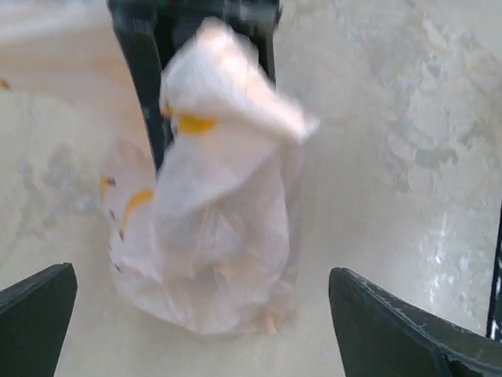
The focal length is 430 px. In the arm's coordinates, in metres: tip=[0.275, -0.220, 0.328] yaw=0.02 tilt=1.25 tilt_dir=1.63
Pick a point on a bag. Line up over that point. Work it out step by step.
Bag: pixel (205, 221)
Where the gripper would land: (254, 351)
Offset right in the image ≈ -0.012 m
Offset up in the image ≈ 0.052 m
Image right, in the arm's axes = (cos(yaw), sin(yaw)) = (cos(0.02), sin(0.02)) = (1.000, 0.020)
Image up, in the arm's axes = (-sin(yaw), cos(yaw)) = (-0.020, 1.000)
Move = offset right * image right + offset up * image up = -0.012 * (1.000, 0.020) + 0.052 * (-0.020, 1.000) = (-0.013, 0.052) m
New position = tip + move = (0.275, -0.220) + (-0.013, 0.052) = (0.262, -0.168) m
Length of the move = sqrt((-0.013)^2 + 0.052^2) = 0.054 m
Lined up already (within 0.02 m)? 0.054 >= 0.02, so no
